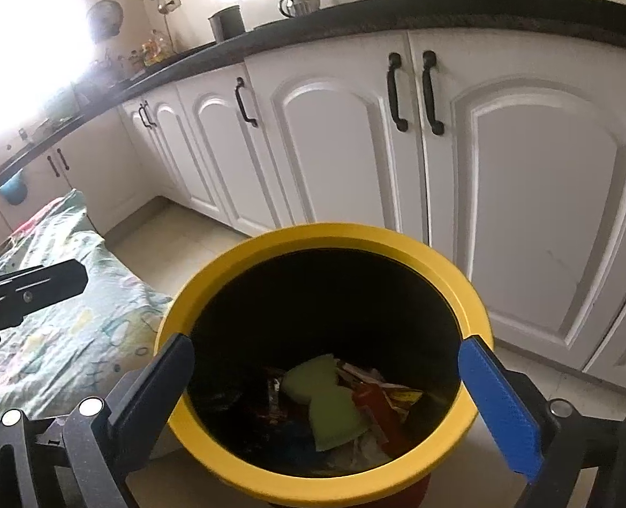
<question>Point to any trash, then give the depth in cm.</question>
<answer>(333, 404), 36.6cm</answer>
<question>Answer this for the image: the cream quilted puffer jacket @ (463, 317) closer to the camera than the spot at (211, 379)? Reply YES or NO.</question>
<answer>not in the image</answer>
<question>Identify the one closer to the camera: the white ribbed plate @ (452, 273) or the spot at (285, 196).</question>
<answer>can't see any white ribbed plate</answer>
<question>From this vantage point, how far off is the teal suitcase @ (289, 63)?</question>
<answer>no teal suitcase visible</answer>
<question>I'd like the distance from the camera to the yellow-rimmed bin @ (481, 319).</question>
<answer>~23.1cm</answer>
